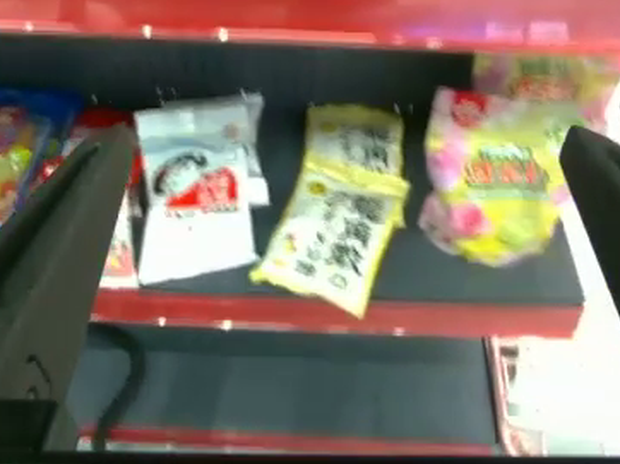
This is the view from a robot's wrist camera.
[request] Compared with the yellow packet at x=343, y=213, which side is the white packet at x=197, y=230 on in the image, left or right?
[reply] Left.
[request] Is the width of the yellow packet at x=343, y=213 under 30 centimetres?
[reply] Yes.
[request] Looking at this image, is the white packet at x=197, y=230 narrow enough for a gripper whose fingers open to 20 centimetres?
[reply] Yes.
